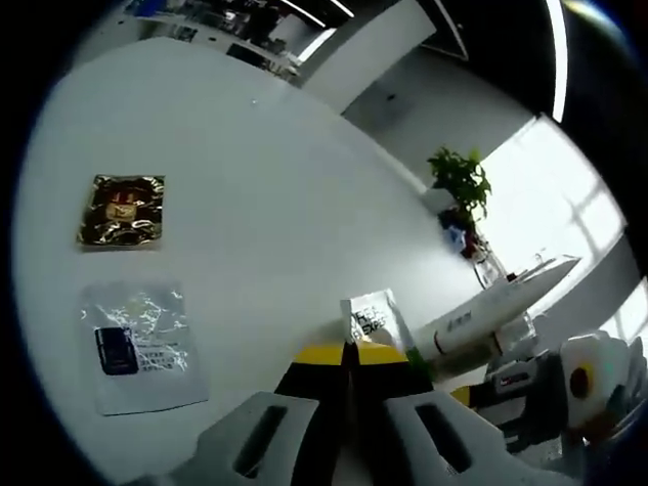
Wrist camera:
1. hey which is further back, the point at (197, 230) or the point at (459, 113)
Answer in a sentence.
Of the point at (197, 230) and the point at (459, 113), the one farther from the camera is the point at (459, 113).
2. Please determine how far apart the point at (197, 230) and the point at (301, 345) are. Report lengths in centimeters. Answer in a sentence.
The point at (197, 230) and the point at (301, 345) are 10.2cm apart.
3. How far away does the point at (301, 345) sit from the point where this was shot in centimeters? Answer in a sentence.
The camera depth at the point at (301, 345) is 12.7cm.
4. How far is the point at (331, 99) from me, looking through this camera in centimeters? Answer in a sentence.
Along the camera's viewing axis, the point at (331, 99) is 233.7cm out.
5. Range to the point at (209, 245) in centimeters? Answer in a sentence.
The point at (209, 245) sits 12.9cm from the camera.
